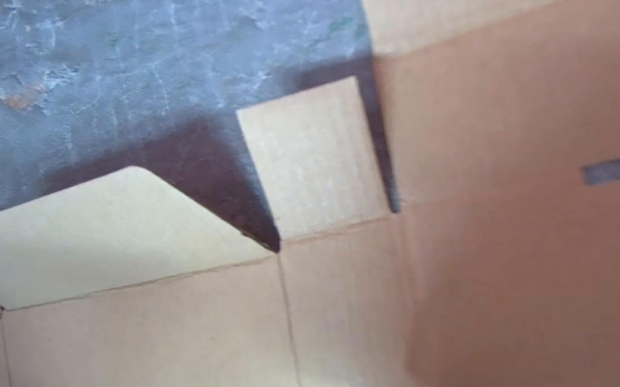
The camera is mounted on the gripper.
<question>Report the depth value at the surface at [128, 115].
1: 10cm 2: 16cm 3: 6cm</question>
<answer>2: 16cm</answer>
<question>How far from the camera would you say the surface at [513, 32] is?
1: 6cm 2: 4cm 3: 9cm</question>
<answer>3: 9cm</answer>
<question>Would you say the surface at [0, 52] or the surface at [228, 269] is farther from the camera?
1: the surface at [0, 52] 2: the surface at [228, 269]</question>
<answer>1: the surface at [0, 52]</answer>
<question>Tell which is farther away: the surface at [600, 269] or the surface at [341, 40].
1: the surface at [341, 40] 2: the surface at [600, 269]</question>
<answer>1: the surface at [341, 40]</answer>
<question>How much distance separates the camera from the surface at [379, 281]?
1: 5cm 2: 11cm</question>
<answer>2: 11cm</answer>
